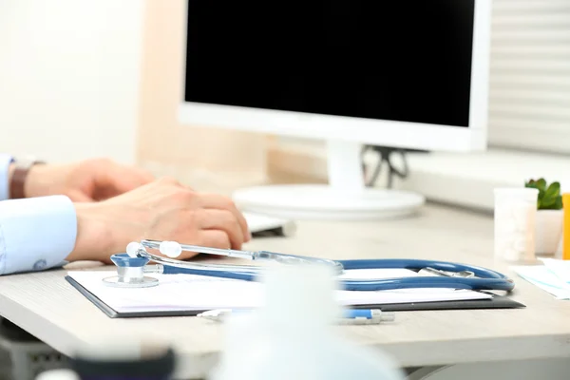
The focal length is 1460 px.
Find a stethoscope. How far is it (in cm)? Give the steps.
Pixel: (171, 265)
Edge pixels: (111, 259), (513, 282)
Apparent size = sqrt((513 - 111)**2 + (282 - 259)**2) = 403 px
Real size ~ 30.6 cm
Distance from the camera = focal length * real size / apparent size = 1460 * 30.6 / 403 = 110.9 cm
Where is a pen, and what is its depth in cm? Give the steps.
Pixel: (345, 318)
Edge pixels: (199, 314), (394, 316)
Apparent size = sqrt((394 - 199)**2 + (316 - 314)**2) = 195 px
Real size ~ 13.6 cm
Distance from the camera = focal length * real size / apparent size = 1460 * 13.6 / 195 = 101.8 cm
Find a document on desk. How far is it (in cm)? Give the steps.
Pixel: (247, 292)
Edge pixels: (82, 286), (489, 294)
Apparent size = sqrt((489 - 82)**2 + (294 - 286)**2) = 407 px
Real size ~ 30.1 cm
Distance from the camera = focal length * real size / apparent size = 1460 * 30.1 / 407 = 108.0 cm
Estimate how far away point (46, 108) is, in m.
2.15
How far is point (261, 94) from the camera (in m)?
1.76
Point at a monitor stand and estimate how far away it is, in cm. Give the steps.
Pixel: (332, 194)
Edge pixels: (233, 196), (421, 196)
Apparent size = 421 - 233 = 188 px
Real size ~ 21.5 cm
Distance from the camera = focal length * real size / apparent size = 1460 * 21.5 / 188 = 167.0 cm
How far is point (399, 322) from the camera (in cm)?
102.8
